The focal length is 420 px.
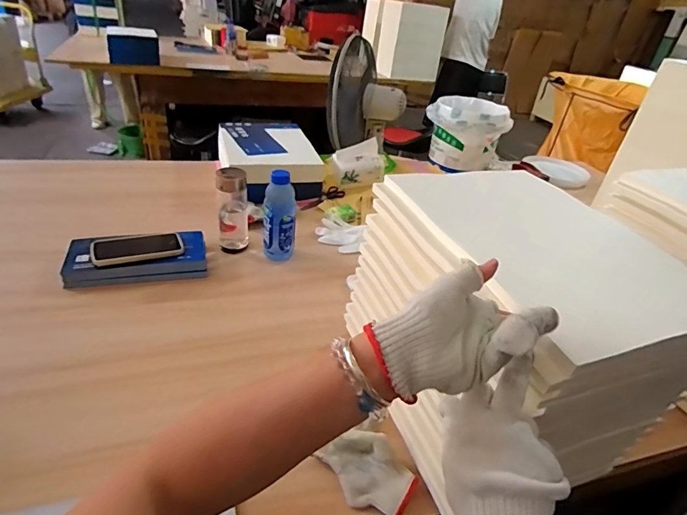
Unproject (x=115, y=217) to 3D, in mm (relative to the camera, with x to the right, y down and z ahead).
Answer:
(-563, -99, 1046)

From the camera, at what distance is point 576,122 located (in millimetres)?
2207

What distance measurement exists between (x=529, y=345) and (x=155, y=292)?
714 millimetres

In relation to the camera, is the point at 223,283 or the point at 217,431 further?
the point at 223,283

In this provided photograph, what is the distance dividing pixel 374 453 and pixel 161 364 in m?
0.362

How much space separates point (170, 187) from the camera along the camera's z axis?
3.817 ft

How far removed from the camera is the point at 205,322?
29.78 inches

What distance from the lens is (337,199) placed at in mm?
1212

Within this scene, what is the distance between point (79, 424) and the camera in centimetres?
58.6

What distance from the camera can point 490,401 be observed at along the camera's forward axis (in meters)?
0.334

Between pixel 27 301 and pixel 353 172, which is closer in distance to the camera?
pixel 27 301

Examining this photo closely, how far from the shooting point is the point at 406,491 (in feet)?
1.752

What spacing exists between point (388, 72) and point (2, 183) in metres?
2.233

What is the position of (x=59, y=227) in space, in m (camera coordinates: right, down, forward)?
(-0.643, -0.069, 0.958)

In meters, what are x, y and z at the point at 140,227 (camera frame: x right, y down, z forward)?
(-0.502, -0.075, 1.043)

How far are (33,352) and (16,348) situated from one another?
29 millimetres

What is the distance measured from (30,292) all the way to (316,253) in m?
0.561

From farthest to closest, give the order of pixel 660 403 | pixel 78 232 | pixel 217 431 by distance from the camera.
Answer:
pixel 78 232 > pixel 660 403 > pixel 217 431

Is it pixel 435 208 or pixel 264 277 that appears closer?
pixel 435 208

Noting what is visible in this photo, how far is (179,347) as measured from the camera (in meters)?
0.705

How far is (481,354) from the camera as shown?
1.031 ft

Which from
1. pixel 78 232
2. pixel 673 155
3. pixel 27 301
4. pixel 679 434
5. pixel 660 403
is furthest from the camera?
pixel 673 155

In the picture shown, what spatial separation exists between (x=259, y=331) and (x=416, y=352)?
0.486m
